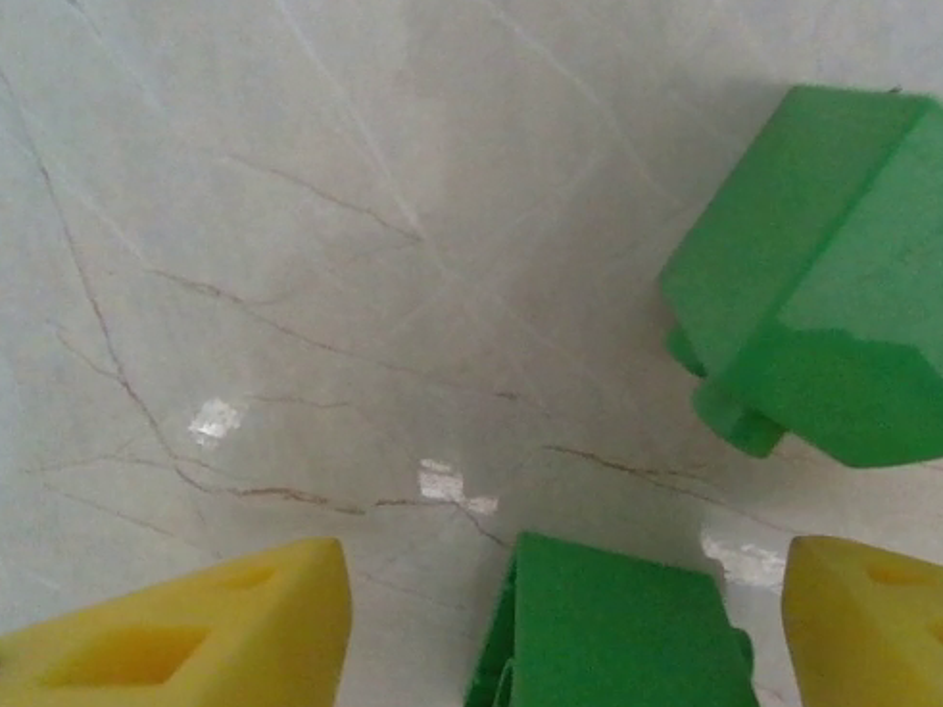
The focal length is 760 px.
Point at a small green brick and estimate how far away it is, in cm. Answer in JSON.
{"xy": [611, 656], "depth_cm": 8.5}
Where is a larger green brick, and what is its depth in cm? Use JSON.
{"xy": [917, 281], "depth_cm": 6.1}
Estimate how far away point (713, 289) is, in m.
0.075
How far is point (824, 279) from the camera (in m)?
0.061
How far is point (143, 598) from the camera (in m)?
0.074
